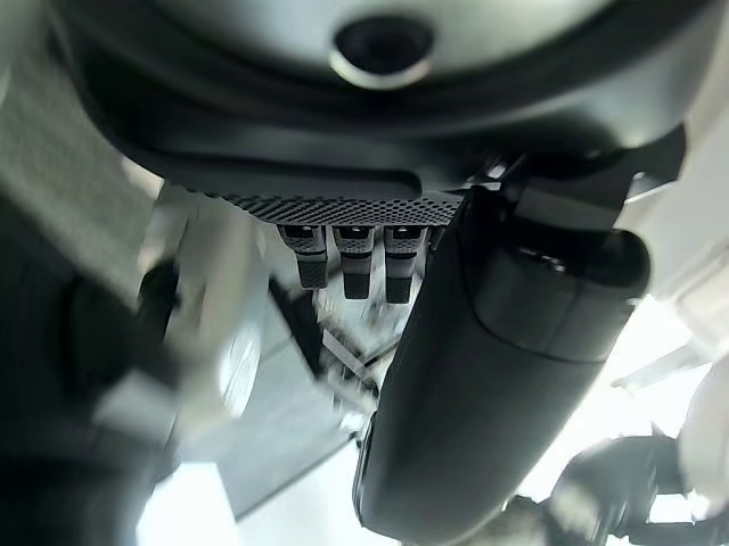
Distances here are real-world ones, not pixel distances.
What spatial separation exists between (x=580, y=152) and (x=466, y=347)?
3.5cm

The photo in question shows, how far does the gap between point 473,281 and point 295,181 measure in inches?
1.48

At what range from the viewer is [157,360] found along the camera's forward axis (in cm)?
14.3

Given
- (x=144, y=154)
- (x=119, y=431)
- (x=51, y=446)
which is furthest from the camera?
(x=119, y=431)

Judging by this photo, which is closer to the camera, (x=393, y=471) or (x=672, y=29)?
(x=672, y=29)

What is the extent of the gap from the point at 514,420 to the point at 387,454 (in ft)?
0.096

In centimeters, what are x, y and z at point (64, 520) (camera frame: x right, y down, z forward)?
(-9.6, 7.1, 10.3)

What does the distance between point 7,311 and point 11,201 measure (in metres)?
0.034

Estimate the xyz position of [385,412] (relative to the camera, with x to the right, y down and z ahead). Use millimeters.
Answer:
(1, 28, 77)

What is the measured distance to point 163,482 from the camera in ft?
0.555

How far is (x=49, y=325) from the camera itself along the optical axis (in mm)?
109

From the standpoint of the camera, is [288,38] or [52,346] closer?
[288,38]

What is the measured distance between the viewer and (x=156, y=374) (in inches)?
5.46

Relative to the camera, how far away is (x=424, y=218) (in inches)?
4.03

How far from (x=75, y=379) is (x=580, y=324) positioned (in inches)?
5.71

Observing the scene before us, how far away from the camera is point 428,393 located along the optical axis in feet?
0.215

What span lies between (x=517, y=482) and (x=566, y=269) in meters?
0.048

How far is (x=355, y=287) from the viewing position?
20.4cm

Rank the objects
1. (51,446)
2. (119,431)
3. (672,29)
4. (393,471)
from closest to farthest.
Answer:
(672,29) → (393,471) → (51,446) → (119,431)

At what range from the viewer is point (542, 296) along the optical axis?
52 mm

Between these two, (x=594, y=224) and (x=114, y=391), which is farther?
(x=114, y=391)

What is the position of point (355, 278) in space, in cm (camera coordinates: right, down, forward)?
(-1.5, -0.5, 19.8)

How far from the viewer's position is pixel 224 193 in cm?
6.9
